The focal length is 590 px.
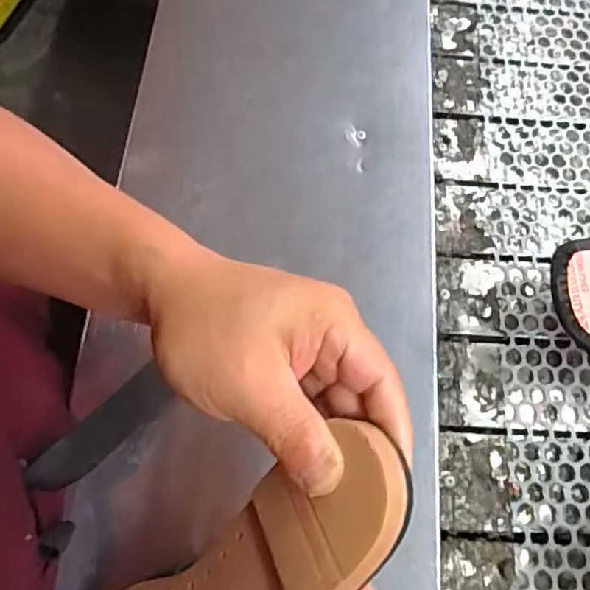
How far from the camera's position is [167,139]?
464mm

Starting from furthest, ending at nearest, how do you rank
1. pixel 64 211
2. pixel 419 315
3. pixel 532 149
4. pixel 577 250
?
pixel 532 149 > pixel 419 315 > pixel 577 250 > pixel 64 211

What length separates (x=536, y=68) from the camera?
49.5 centimetres

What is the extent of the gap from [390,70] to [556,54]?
170 millimetres

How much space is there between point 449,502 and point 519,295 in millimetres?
158

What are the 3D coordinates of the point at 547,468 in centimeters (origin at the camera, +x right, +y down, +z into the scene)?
(17.5, 11.9, 39.5)

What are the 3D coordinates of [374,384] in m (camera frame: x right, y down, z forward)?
(0.035, 0.038, 0.252)

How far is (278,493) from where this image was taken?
0.264 meters

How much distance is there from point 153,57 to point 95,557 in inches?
14.17

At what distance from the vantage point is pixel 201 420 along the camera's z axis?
403 millimetres

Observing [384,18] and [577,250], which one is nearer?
[577,250]

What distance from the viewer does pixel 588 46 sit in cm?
49.9

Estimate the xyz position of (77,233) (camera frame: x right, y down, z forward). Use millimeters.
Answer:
(-99, -30, 291)

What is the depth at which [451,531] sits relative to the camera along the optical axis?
0.390 metres

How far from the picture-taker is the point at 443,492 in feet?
1.300

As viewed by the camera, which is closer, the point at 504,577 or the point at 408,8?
the point at 504,577

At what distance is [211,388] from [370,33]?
0.369 meters

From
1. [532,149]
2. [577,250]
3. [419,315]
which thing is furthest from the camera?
[532,149]

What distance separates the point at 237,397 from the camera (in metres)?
0.244

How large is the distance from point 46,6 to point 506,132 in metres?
1.474

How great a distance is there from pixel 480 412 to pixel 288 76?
1.016 feet

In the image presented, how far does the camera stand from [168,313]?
0.260 metres

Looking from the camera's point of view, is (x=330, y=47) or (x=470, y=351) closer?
(x=470, y=351)
